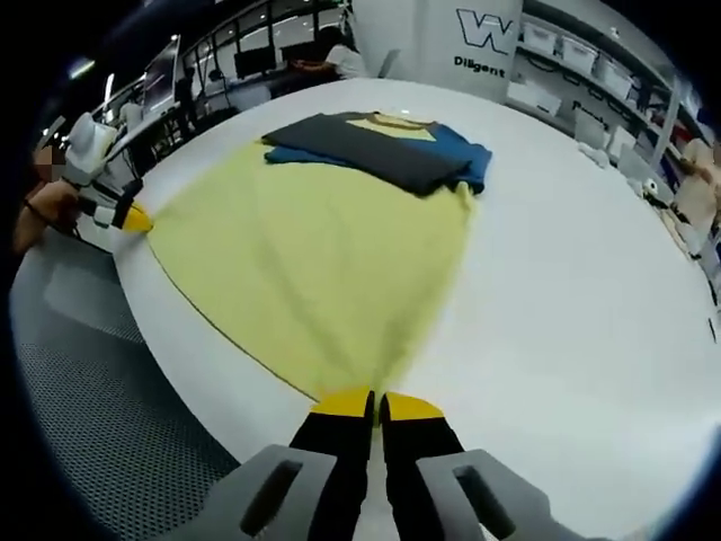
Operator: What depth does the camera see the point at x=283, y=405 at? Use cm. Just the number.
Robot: 11.7
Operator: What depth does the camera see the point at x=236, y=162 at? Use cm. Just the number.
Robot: 28.4
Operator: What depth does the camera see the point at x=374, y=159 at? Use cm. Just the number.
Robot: 26.0
